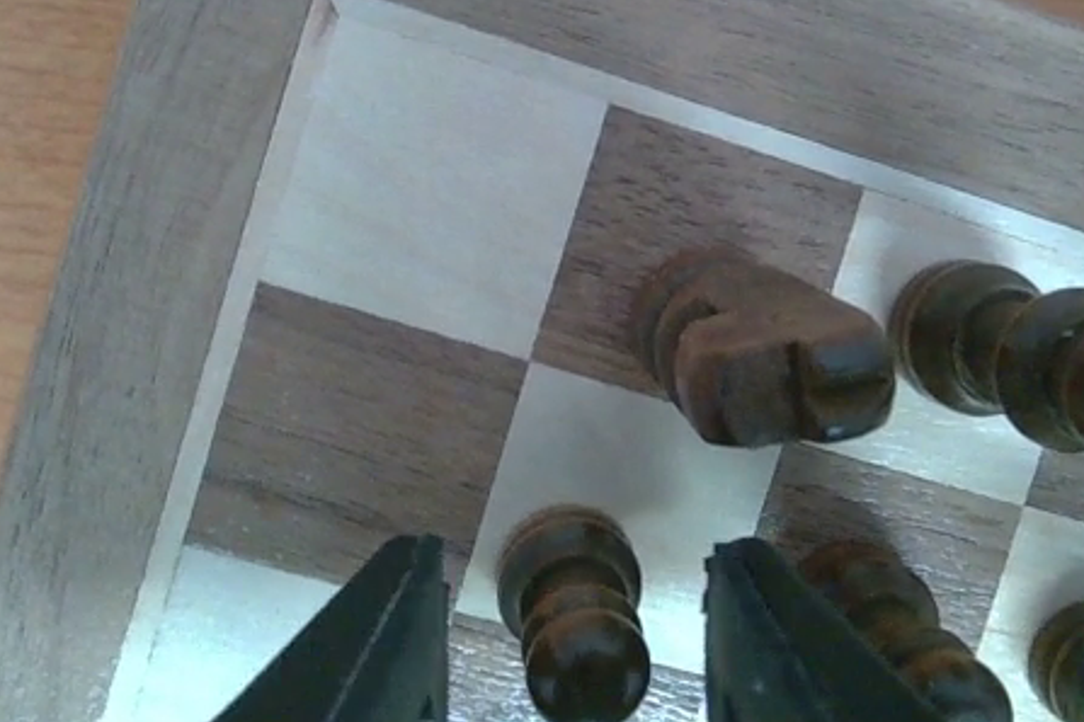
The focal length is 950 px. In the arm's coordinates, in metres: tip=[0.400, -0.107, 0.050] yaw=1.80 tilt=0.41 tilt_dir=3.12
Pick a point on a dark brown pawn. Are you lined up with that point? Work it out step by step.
Dark brown pawn: pixel (568, 577)
Spot straight below the gripper: (577, 599)
Gap right in the picture ≈ -0.001 m
Gap up in the picture ≈ 0.002 m
Picture right, in the arm's axes = (cos(yaw), sin(yaw)) = (cos(1.80), sin(1.80)) = (-0.227, 0.974)
Picture up, in the arm's axes = (-sin(yaw), cos(yaw)) = (-0.974, -0.227)
Move = gap right × picture right + gap up × picture up = -0.001 × (-0.227, 0.974) + 0.002 × (-0.974, -0.227) = (-0.002, -0.001) m
Goal = tip + move = (0.400, -0.107) + (-0.002, -0.001) = (0.398, -0.108) m
Length of the move = √((-0.002)² + (-0.001)²) = 0.002 m
Lined up (within 0.02 m)? 0.002 < 0.02, so yes
